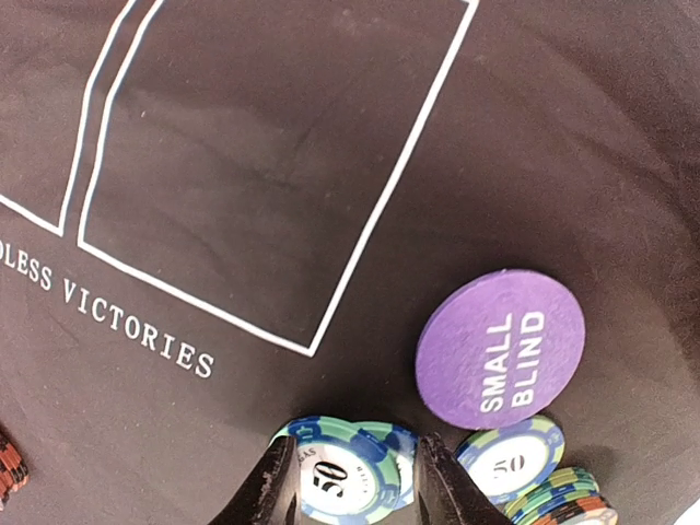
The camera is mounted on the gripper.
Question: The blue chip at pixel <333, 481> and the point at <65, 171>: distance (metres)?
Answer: I get 0.111 m.

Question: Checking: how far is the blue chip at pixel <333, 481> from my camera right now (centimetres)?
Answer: Somewhere near 8.9 cm.

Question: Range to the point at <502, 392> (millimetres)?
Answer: That's 90 mm.

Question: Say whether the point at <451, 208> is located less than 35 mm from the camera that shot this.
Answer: nope

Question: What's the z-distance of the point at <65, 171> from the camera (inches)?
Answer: Roughly 3.0 in.

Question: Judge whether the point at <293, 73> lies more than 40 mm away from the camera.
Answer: yep

